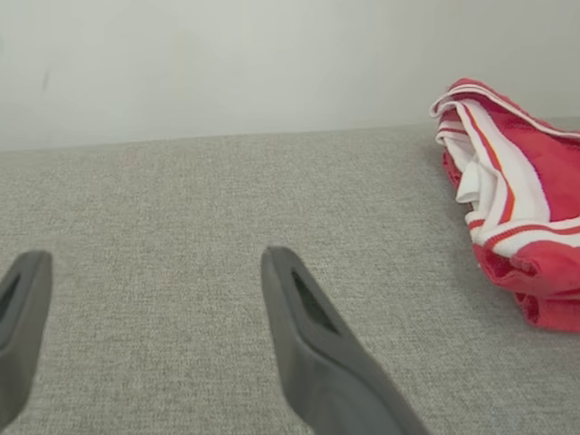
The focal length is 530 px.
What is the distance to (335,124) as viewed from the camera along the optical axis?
537 mm

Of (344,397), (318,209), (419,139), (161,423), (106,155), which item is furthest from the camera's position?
(419,139)

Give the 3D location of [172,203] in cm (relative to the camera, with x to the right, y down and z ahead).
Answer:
(-6.1, -0.8, 27.3)

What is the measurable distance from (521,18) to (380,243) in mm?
357

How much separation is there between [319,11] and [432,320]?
0.35 m

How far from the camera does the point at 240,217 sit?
265 millimetres

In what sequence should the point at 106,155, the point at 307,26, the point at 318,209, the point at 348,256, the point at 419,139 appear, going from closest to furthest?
the point at 348,256, the point at 318,209, the point at 106,155, the point at 419,139, the point at 307,26

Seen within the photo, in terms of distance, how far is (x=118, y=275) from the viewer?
21.9 centimetres

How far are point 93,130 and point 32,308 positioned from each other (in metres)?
0.45

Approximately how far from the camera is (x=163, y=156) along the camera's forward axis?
33.1cm

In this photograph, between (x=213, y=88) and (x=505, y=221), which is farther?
(x=213, y=88)

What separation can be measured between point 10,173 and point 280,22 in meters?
0.28

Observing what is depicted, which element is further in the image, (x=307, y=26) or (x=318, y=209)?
(x=307, y=26)

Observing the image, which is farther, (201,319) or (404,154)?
(404,154)

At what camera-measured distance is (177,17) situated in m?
0.46

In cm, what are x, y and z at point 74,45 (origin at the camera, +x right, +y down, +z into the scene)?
(-19.3, -15.8, 45.8)

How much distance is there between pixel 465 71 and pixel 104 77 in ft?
1.09

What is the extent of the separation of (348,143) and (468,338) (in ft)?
0.60

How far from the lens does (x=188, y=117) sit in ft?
1.67

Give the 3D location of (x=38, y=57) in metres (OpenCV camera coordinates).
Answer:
(-0.229, -0.149, 0.457)

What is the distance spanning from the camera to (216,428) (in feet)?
0.54

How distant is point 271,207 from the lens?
0.27 m

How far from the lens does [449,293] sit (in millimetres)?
227
